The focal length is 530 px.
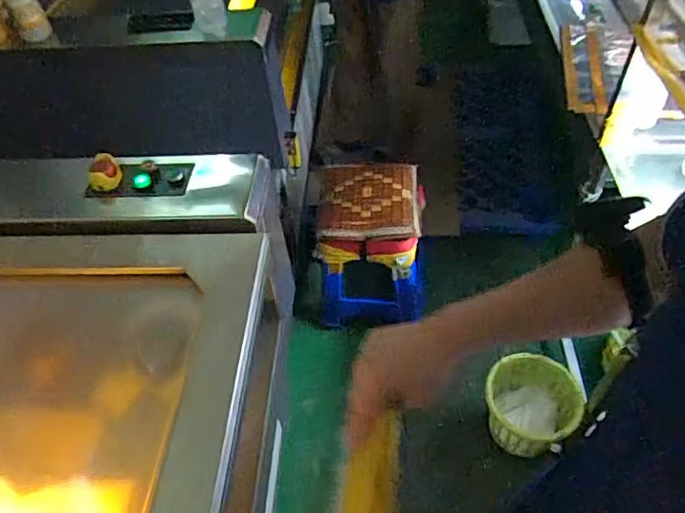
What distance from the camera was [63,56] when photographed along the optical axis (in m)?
1.317

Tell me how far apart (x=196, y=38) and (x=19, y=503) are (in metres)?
1.023

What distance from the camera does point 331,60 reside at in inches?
96.81

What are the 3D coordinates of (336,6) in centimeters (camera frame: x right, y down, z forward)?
(-2.8, -113.0, 240.9)

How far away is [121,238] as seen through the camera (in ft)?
2.820

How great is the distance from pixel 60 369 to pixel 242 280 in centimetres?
39.0

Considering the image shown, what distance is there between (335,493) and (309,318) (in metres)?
0.562

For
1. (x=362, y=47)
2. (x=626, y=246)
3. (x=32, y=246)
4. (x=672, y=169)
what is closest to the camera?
(x=626, y=246)

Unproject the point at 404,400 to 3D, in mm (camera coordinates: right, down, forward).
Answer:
(61, 142, 528)

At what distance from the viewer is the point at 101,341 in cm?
95.6

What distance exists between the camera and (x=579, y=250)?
0.521 metres

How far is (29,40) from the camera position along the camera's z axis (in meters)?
1.318

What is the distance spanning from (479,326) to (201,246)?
483mm

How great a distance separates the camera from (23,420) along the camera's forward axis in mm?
941

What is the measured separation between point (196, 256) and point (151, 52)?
0.709 meters

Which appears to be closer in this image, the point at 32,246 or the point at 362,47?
the point at 32,246

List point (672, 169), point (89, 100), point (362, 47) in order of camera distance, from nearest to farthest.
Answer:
point (672, 169), point (89, 100), point (362, 47)

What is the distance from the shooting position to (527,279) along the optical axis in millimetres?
539

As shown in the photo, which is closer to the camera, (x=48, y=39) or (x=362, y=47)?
(x=48, y=39)

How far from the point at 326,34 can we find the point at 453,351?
2.372 meters

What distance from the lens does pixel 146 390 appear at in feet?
3.153

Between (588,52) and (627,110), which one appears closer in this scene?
(627,110)

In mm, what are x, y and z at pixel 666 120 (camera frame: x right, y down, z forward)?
(841, -354, 1385)
